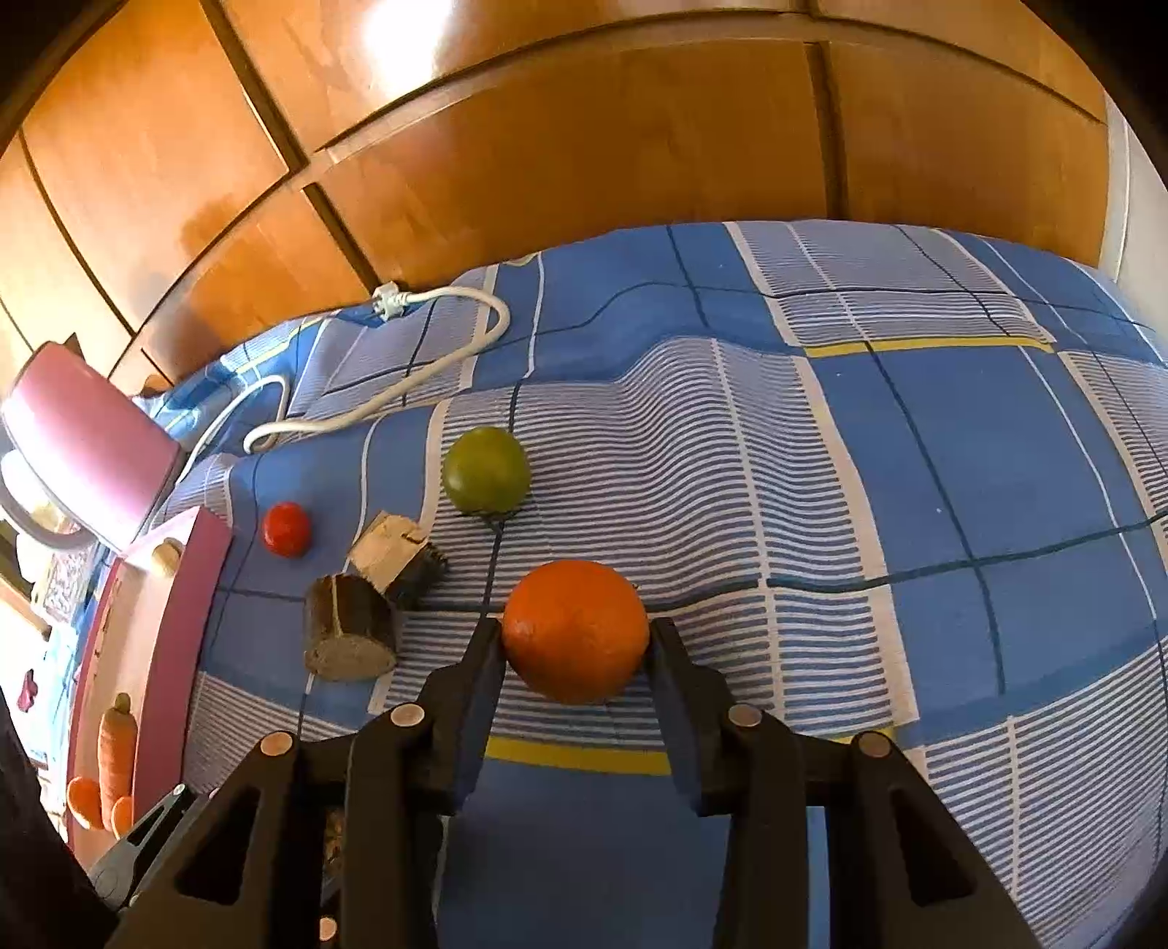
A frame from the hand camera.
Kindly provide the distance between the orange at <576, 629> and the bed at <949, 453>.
The distance is about 14.7 cm.
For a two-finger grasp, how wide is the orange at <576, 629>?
Just about 3.7 cm.
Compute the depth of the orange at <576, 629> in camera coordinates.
I'd say 10.3 cm.
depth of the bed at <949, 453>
Somewhere near 12.1 cm.
